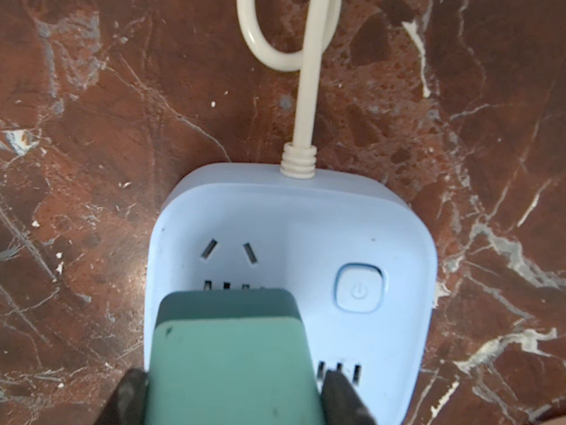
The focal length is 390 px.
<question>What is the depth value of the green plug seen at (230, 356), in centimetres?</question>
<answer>9.9 cm</answer>
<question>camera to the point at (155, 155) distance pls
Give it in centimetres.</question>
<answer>14.9 cm</answer>
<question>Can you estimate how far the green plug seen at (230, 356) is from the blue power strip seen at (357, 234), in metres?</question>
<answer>0.057 m</answer>
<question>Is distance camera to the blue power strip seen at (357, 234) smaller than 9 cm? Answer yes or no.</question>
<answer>No</answer>
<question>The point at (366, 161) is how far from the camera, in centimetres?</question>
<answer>15.8 cm</answer>
